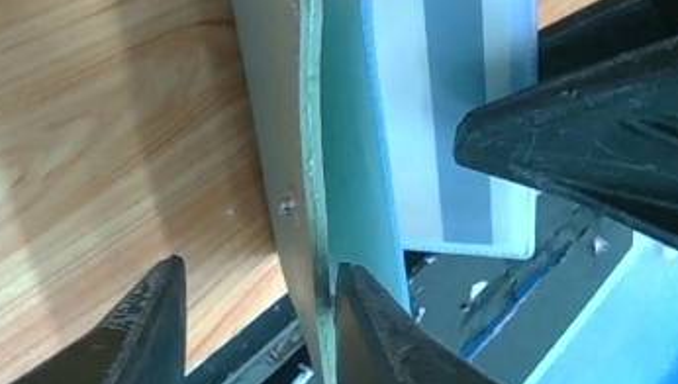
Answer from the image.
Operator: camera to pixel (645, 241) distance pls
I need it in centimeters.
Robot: Around 50.7 centimeters.
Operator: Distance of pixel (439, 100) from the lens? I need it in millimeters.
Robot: Around 194 millimeters.
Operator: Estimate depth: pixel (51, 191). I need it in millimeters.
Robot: Around 177 millimeters.
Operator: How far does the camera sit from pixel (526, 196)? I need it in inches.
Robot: Around 8.1 inches.
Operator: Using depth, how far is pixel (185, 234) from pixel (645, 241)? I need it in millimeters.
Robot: Around 365 millimeters.
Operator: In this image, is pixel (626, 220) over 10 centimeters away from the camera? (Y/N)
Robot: Y.
